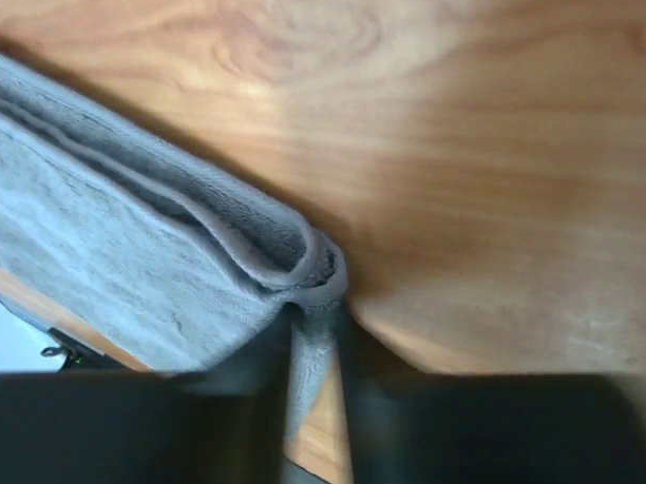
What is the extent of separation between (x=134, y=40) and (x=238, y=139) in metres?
0.04

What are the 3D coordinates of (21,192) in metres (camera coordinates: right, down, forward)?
(-0.140, -0.023, 0.186)

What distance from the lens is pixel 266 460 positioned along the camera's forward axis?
0.06m

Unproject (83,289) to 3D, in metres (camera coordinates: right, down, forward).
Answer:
(-0.138, 0.027, 0.232)

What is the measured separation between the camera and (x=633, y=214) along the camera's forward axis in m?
0.08

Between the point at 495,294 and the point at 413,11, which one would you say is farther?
the point at 495,294

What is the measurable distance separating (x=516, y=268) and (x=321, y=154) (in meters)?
0.06

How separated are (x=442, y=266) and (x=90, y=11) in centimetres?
12.3

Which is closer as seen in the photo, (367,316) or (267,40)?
(267,40)

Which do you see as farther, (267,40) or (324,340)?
(324,340)

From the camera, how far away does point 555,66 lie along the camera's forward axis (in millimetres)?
68

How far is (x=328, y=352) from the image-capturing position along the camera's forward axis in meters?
0.15

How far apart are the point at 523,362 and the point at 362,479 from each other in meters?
0.07

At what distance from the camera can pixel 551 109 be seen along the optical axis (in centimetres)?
7.2

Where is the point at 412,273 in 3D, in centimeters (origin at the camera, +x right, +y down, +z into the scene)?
(2.6, 0.9, 12.0)

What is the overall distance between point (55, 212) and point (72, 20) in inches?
3.65

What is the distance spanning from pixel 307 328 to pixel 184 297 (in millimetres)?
62

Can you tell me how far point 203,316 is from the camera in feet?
0.57

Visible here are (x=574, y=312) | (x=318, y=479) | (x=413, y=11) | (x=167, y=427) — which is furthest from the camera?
(x=318, y=479)

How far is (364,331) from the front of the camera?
0.10 metres

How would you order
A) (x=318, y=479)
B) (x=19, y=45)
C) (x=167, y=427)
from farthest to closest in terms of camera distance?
1. (x=318, y=479)
2. (x=19, y=45)
3. (x=167, y=427)

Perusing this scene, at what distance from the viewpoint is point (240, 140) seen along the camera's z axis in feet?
0.39

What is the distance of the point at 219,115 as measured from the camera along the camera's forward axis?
0.12 meters
